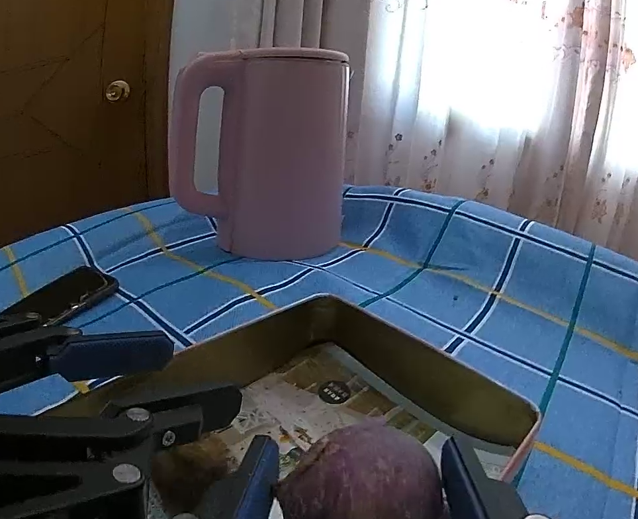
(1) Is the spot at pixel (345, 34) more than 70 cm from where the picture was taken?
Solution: Yes
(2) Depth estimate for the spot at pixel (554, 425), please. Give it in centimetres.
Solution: Approx. 20.0 cm
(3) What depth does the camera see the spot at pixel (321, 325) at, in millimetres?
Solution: Approx. 255 mm
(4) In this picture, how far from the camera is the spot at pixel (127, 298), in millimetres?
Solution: Approx. 322 mm
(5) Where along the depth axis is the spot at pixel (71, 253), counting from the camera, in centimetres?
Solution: Approx. 37.6 cm
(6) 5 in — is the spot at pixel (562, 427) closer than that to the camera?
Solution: No
